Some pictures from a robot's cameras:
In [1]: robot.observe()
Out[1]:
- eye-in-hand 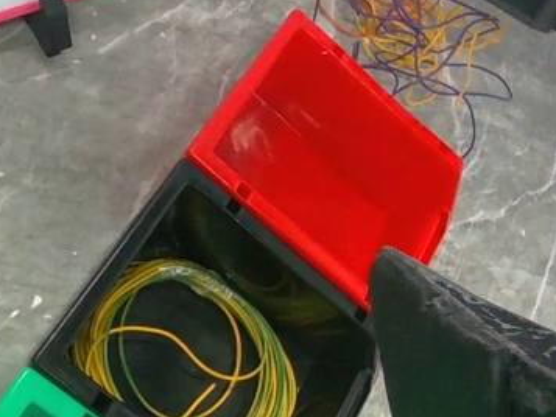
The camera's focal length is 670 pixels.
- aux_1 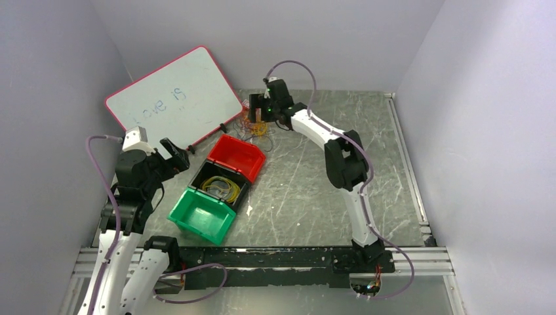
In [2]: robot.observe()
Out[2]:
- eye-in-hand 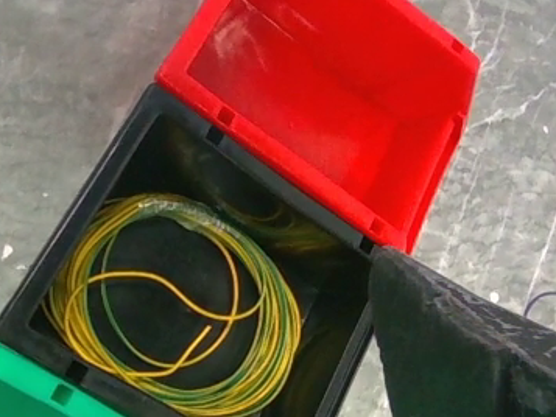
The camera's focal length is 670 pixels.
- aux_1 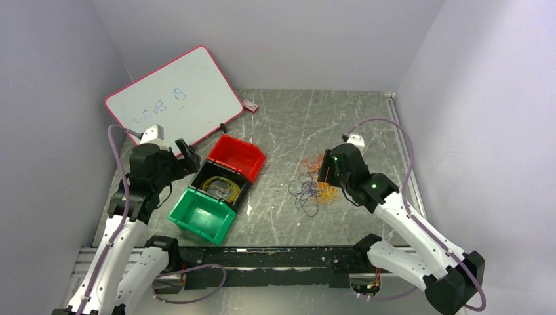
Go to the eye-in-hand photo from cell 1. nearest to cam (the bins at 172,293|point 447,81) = the bins at 172,293
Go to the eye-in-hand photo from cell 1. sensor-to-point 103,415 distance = 11.0 inches
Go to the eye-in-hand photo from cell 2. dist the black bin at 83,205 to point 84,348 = 3.2 inches
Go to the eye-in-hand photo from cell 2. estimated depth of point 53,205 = 12.9 inches
